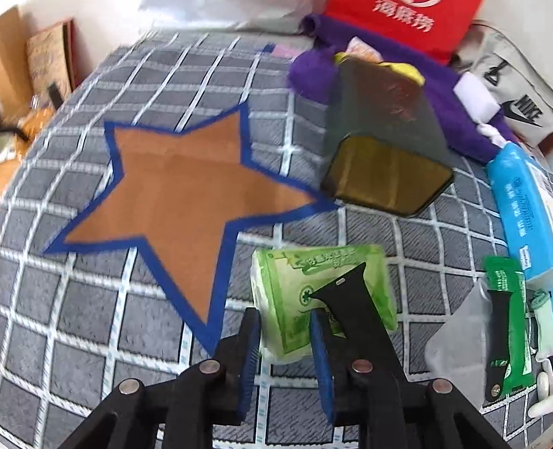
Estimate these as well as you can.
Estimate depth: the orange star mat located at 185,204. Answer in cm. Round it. Its depth is about 16cm.
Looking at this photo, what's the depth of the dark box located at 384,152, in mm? Roughly 141mm.
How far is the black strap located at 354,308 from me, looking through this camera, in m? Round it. That's 0.12m.
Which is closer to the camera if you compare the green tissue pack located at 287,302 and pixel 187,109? The green tissue pack located at 287,302 sits closer.
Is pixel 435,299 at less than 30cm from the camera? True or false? true
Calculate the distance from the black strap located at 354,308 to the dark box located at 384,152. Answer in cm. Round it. approx 9cm
